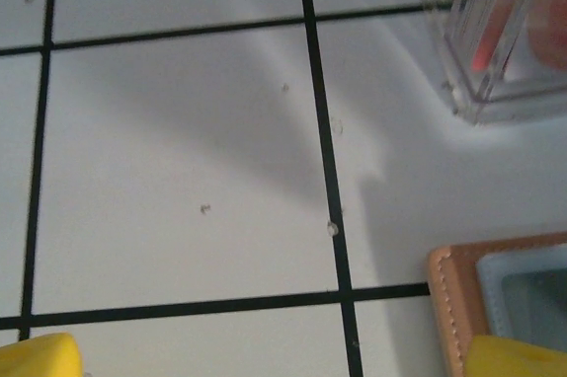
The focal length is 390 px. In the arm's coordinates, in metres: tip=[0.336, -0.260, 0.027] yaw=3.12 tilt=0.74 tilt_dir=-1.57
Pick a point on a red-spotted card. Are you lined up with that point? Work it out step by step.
Red-spotted card: pixel (562, 28)
Spot straight below the gripper: (272, 348)
Offset right in the image ~ 0.082 m
Offset up in the image ~ 0.088 m
Image right, in the arm's axes = (cos(yaw), sin(yaw)) = (cos(3.12), sin(3.12)) = (-1.000, 0.022)
Image up, in the arm's axes = (-sin(yaw), cos(yaw)) = (-0.022, -1.000)
Move = offset right * image right + offset up * image up = 0.082 * (-1.000, 0.022) + 0.088 * (-0.022, -1.000) = (-0.084, -0.086) m
Target = tip + move = (0.336, -0.260) + (-0.084, -0.086) = (0.252, -0.346) m
Length of the move = sqrt((-0.084)**2 + (-0.086)**2) = 0.120 m
Lined up (within 0.02 m)? 0.120 >= 0.02, so no
